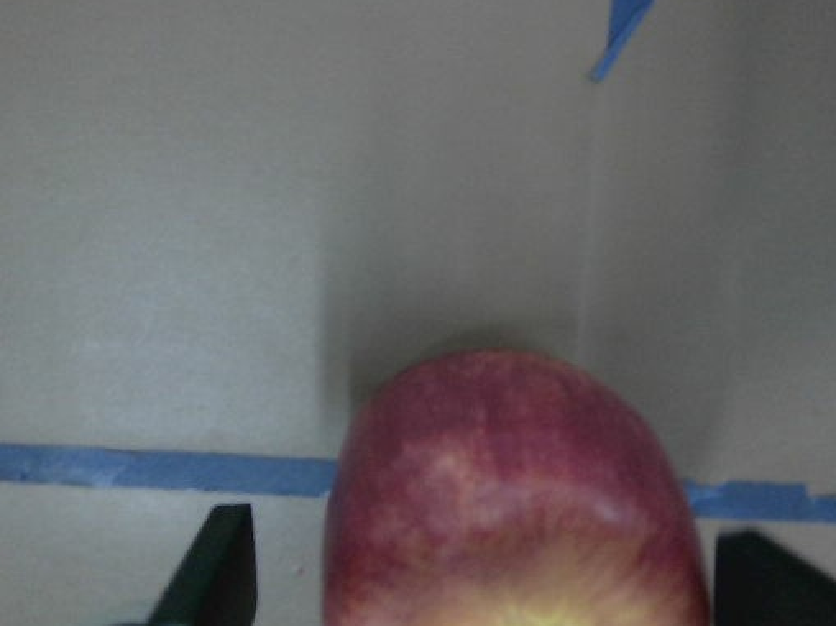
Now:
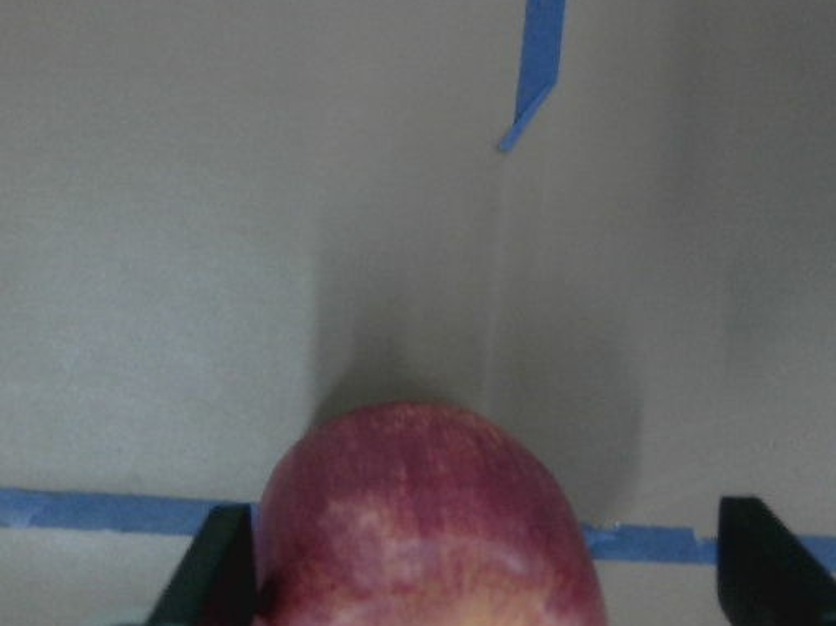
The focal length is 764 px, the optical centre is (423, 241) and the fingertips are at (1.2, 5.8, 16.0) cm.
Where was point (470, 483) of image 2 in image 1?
[554, 426]
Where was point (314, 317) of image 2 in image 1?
[398, 266]
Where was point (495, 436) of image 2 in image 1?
[583, 380]
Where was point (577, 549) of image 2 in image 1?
[673, 498]
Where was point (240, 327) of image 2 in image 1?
[321, 278]
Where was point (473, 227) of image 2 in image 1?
[565, 163]
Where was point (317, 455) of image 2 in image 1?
[394, 400]
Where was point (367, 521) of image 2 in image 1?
[443, 464]
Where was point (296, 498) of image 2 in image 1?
[371, 443]
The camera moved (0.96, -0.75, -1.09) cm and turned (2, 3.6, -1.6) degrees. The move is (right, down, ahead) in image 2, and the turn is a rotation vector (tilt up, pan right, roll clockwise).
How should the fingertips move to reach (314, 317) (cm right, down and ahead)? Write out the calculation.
Same point in image 1: (398, 266)
Lens distortion: small
Corrected for the turn = (398, 266) rotated by (-2, -3.6, 1.6) degrees = (349, 292)
Disparity in x = 349 - 314 = 35 px
Pixels from centre = 349 - 423 = -74 px
Depth = (focal length × move right - pixels from centre × move ahead) / disparity = (764 × 0.96 - (-74) × (-1.09)) / 35 = (733.44 - 80.66) / 35 = 652.78 / 35 = 18.7 cm
Right of the camera = (x - centre x) × depth / focal length = (314 - 423) × 18.7 / 764 = -2.7 cm
Down from the camera = (y - centre y) × depth / focal length = (317 - 241) × 18.7 / 764 = 1.9 cm
Offset = (right, down, depth) - fingertips = (-2.7, 1.9, 18.7) - (1.2, 5.8, 16.0) = (-3.9, -3.9, 2.7) cm
Would closing now pinch that exact spot? no
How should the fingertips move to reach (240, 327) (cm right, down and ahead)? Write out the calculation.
Same point in image 1: (321, 278)
Lens distortion: small
Corrected for the turn = (321, 278) rotated by (-2, -3.6, 1.6) degrees = (270, 302)
Disparity in x = 270 - 240 = 30 px
Pixels from centre = 270 - 423 = -153 px
Depth = (focal length × move right - pixels from centre × move ahead) / disparity = (764 × 0.96 - (-153) × (-1.09)) / 30 = (733.44 - 166.77) / 30 = 566.67 / 30 = 18.9 cm
Right of the camera = (x - centre x) × depth / focal length = (240 - 423) × 18.9 / 764 = -4.5 cm
Down from the camera = (y - centre y) × depth / focal length = (327 - 241) × 18.9 / 764 = 2.1 cm
Offset = (right, down, depth) - fingertips = (-4.5, 2.1, 18.9) - (1.2, 5.8, 16.0) = (-5.7, -3.7, 2.9) cm
Would closing now pinch that exact spot? no
